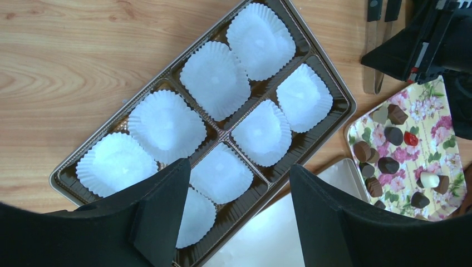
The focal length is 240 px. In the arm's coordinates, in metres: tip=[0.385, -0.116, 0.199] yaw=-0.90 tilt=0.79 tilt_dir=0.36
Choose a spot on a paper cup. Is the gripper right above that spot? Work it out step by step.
Paper cup: at (117, 164)
Spot straight below the gripper: (203, 134)
Error right in the picture ~ -0.105 m
Error up in the picture ~ -0.037 m
Picture right, in the arm's axes = (cos(yaw), sin(yaw)) = (cos(-0.90), sin(-0.90)) = (0.622, -0.783)
Picture up, in the arm's axes = (-sin(yaw), cos(yaw)) = (0.783, 0.622)
Move = error right * picture right + error up * picture up = -0.105 * (0.622, -0.783) + (-0.037) * (0.783, 0.622) = (-0.094, 0.059) m
New position = tip + move = (0.385, -0.116) + (-0.094, 0.059) = (0.291, -0.057) m
Distance to move = sqrt((-0.094)**2 + 0.059**2) = 0.111 m
Lined up (within 0.02 m)? 0.111 >= 0.02, so no
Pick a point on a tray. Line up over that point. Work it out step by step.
Tray: at (236, 211)
Spot straight below the gripper: (203, 134)
Error right in the picture ~ 0.044 m
Error up in the picture ~ -0.106 m
Picture right, in the arm's axes = (cos(yaw), sin(yaw)) = (cos(-0.90), sin(-0.90)) = (0.622, -0.783)
Picture up, in the arm's axes = (-sin(yaw), cos(yaw)) = (0.783, 0.622)
Move = error right * picture right + error up * picture up = 0.044 * (0.622, -0.783) + (-0.106) * (0.783, 0.622) = (-0.056, -0.100) m
New position = tip + move = (0.385, -0.116) + (-0.056, -0.100) = (0.329, -0.216) m
Distance to move = sqrt((-0.056)**2 + (-0.100)**2) = 0.115 m
Lined up before moving (within 0.02 m)? 0.115 >= 0.02, so no
